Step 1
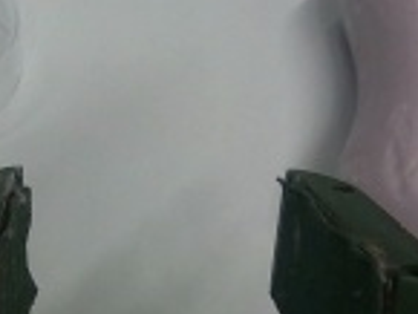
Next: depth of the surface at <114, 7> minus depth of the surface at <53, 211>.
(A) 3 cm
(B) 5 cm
A
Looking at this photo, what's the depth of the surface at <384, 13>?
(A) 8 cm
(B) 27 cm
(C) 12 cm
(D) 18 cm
D
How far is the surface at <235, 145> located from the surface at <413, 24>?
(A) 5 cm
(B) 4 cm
A
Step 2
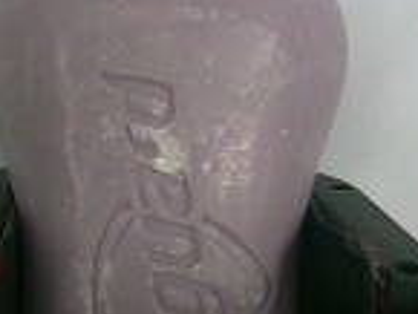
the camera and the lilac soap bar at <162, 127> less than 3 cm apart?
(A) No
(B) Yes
A
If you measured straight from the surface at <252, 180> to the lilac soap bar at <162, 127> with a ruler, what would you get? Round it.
1 cm.
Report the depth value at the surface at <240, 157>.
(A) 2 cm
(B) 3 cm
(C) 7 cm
C
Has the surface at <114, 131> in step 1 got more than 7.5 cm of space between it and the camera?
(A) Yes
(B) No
A
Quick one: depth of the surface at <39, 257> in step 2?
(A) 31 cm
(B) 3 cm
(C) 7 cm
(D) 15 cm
C
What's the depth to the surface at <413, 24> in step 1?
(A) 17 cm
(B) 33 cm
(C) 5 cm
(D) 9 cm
A
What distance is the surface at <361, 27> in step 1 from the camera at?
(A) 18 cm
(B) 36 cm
A
